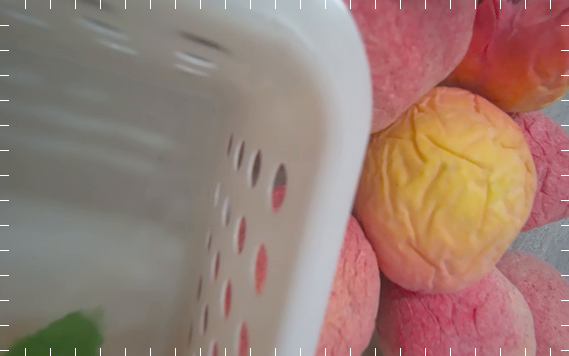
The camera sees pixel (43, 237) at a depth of 4.3 in.
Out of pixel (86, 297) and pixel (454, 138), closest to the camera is pixel (454, 138).
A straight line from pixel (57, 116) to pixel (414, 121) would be 4.3 in long.
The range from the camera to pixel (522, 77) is 3.5 in.
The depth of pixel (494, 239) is 3.4 in.
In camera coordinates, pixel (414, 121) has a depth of 3.5 in.
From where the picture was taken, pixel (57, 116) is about 4.1 in away.
